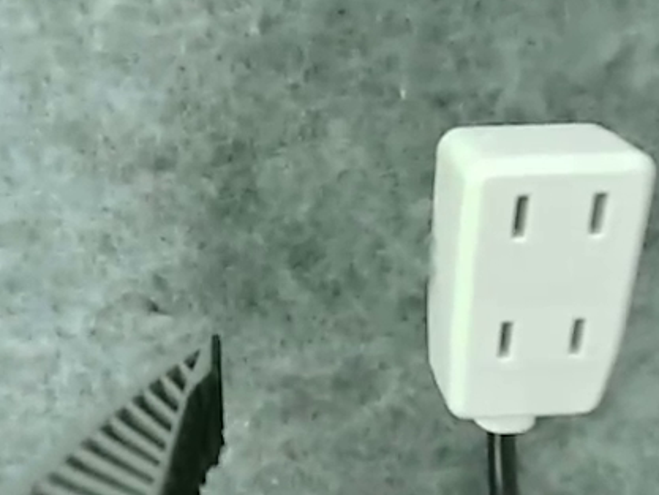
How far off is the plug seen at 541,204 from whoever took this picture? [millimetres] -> 101
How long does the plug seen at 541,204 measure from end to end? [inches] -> 1.9
